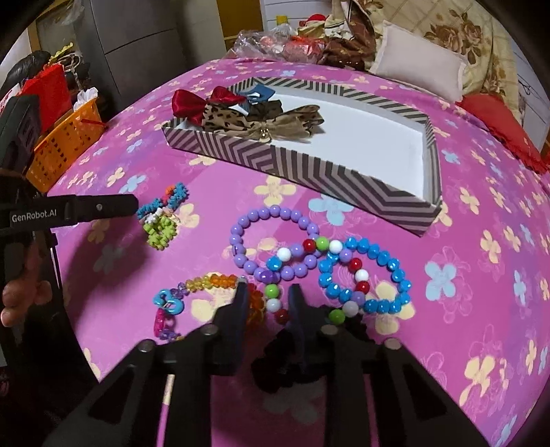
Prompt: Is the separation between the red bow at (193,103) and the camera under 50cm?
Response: Yes.

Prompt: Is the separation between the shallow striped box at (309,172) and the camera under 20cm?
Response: Yes.

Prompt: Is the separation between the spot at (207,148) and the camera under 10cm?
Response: No.

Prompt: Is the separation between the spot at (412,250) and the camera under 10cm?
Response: No.

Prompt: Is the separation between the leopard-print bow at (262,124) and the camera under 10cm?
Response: No.

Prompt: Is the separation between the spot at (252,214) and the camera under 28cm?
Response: Yes.

